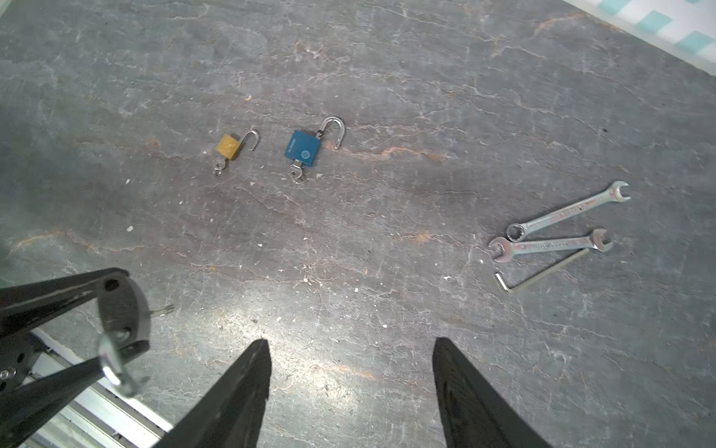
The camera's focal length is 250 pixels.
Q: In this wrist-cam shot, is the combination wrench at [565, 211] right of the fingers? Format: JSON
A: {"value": true}
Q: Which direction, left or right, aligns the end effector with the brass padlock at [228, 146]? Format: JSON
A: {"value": "left"}
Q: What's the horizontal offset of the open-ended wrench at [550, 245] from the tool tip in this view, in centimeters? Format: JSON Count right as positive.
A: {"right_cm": 24.9}
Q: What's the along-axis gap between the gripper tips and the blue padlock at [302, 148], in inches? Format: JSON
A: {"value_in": 10.3}
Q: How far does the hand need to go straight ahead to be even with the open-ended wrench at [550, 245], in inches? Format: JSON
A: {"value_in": 7.7}
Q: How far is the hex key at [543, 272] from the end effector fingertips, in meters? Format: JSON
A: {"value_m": 0.319}
